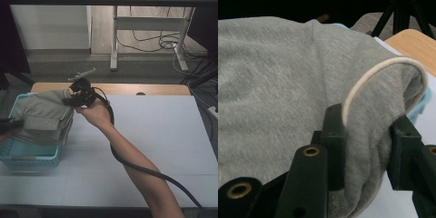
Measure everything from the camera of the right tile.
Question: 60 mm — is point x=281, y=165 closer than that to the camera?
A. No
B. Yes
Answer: A

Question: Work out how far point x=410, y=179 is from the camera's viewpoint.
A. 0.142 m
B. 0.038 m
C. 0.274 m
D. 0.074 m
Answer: D

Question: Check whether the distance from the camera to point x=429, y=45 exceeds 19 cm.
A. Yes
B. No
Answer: A

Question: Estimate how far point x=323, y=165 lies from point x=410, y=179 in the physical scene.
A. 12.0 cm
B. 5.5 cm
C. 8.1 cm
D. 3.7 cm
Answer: D

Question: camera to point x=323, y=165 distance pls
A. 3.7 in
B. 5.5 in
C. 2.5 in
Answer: C

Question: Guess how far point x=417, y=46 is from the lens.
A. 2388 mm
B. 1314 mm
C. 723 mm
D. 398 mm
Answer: D

